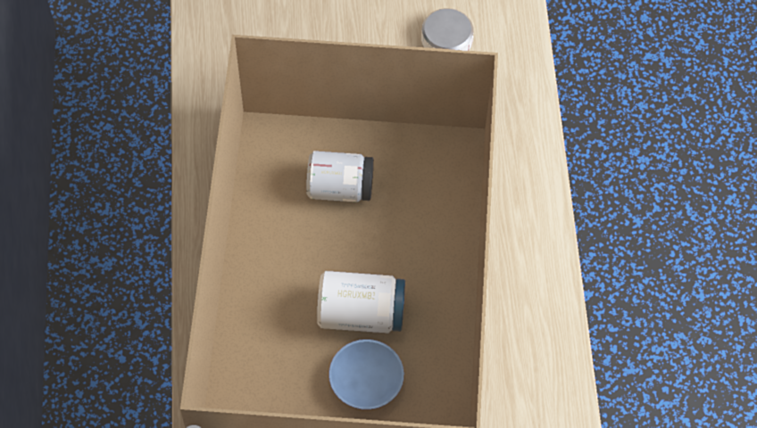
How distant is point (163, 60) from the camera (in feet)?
11.979

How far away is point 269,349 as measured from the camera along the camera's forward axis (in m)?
2.480

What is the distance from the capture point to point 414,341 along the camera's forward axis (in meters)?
2.488

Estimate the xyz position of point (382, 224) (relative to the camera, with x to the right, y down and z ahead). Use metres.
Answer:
(0.006, 0.016, 2.580)

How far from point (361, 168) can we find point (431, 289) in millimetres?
214

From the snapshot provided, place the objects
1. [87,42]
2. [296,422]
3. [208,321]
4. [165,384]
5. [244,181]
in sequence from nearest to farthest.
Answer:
[296,422] < [208,321] < [244,181] < [165,384] < [87,42]

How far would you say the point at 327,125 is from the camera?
2662 millimetres

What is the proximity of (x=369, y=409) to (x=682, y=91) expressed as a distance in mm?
1481

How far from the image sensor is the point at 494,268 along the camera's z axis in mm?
2550

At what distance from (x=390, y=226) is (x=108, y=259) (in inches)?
40.39

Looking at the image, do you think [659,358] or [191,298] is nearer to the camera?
[191,298]

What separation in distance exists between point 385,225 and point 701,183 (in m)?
1.164

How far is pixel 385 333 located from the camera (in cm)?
249.5

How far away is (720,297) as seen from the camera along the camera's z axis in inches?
133.82

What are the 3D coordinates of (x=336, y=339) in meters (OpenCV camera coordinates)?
(-0.062, 0.189, 2.489)

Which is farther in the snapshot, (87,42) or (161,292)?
(87,42)

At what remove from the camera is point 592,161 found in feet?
11.627
